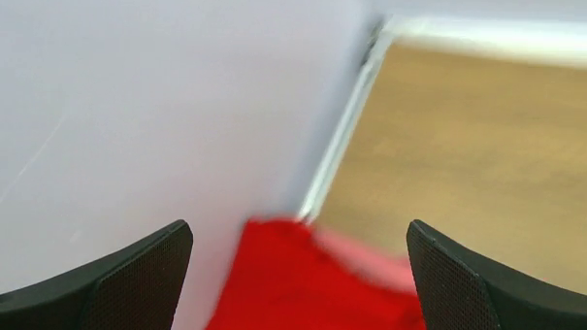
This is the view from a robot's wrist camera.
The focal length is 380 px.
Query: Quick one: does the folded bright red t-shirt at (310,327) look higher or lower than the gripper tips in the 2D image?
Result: Lower.
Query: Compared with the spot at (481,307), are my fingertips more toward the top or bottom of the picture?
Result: Top.
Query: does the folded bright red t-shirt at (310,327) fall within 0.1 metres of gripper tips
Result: Nope.
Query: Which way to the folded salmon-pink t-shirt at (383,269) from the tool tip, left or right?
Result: Right.
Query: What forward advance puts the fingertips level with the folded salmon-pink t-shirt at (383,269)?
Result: 104 millimetres.
